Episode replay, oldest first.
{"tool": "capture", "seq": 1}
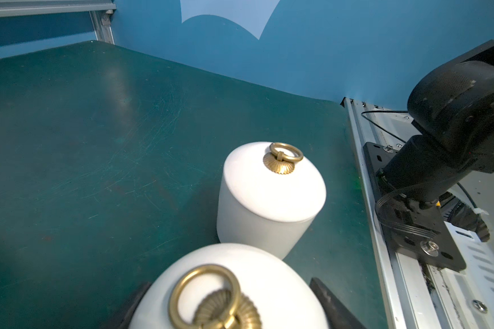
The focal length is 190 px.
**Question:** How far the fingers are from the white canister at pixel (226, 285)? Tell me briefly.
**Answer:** Something like 29mm.

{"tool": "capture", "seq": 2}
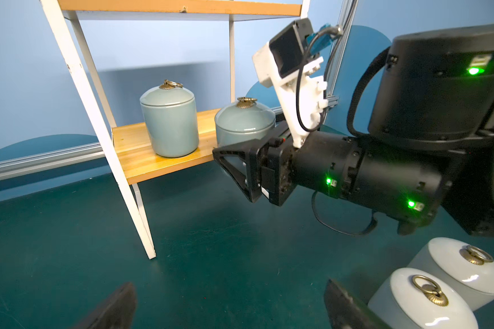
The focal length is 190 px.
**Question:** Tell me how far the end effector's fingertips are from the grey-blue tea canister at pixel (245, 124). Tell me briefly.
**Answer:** Estimated at 161mm.

